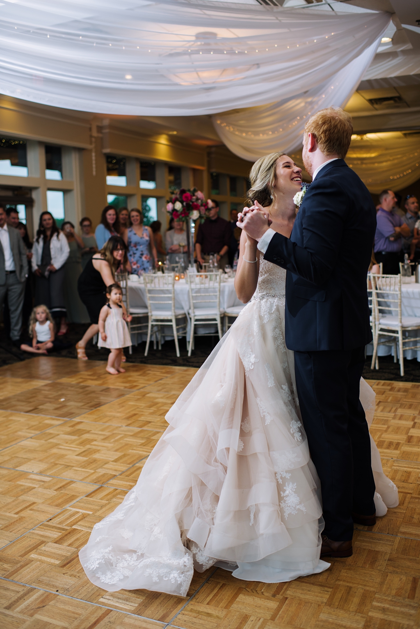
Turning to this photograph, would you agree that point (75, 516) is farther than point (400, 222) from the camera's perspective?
No

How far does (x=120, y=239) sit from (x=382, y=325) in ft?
8.86

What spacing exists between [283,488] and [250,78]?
307cm

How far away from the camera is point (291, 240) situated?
1.96 m

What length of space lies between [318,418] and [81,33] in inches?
92.8

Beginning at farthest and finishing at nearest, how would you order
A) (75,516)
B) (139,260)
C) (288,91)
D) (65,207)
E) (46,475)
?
(65,207), (139,260), (288,91), (46,475), (75,516)

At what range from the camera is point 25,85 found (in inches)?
120

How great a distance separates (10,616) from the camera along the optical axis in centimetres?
184

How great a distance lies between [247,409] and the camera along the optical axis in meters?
2.15

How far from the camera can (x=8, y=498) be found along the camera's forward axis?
109 inches

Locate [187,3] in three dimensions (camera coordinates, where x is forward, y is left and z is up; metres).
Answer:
(3.03, 0.12, 1.70)

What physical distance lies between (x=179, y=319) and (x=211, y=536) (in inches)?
207

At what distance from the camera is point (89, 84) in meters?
3.25

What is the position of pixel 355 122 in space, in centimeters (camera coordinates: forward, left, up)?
(1004, -263, 347)

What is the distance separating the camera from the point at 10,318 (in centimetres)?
752

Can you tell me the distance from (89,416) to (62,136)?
5601 mm

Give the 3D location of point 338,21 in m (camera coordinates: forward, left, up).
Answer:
(3.89, -0.90, 2.06)

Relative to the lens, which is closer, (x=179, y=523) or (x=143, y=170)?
(x=179, y=523)

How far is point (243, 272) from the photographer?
2.22 meters

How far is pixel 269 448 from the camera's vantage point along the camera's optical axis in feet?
6.78

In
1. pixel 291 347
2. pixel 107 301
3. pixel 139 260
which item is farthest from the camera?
pixel 139 260

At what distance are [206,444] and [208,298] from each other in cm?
420

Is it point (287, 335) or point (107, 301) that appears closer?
point (287, 335)
